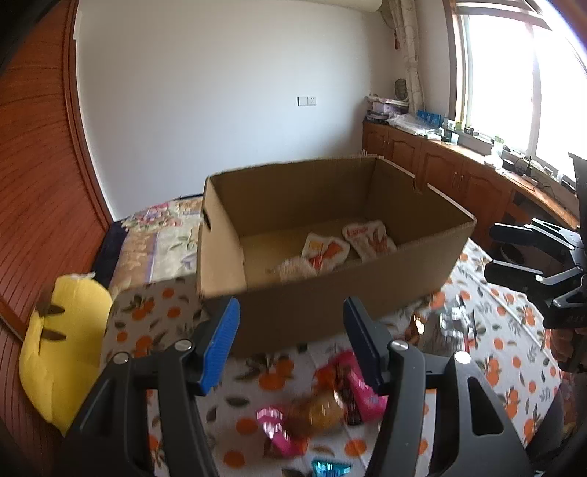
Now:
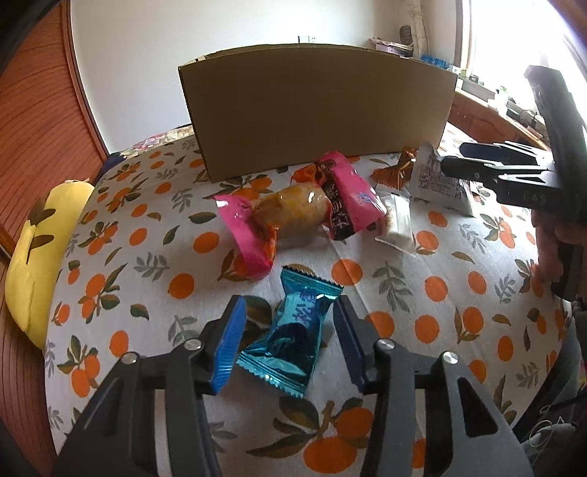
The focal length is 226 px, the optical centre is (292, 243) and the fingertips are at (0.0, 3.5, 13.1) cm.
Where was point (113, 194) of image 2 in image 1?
[134, 340]
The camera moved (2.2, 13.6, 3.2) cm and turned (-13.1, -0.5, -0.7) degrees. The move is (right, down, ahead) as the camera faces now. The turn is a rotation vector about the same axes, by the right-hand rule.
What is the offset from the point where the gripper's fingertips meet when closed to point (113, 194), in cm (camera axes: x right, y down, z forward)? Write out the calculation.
Match in image 1: (134, 340)
Lens distortion: too large to triangulate
Estimated depth ≈ 22.2 cm
Right of the camera ≈ -23.3 cm
Down from the camera ≈ -6.4 cm
Offset = (right, down, depth) - fingertips = (-23.3, -6.4, 22.2) - (0.0, 3.5, 13.1) = (-23.3, -9.9, 9.1) cm
Between the fingers? no
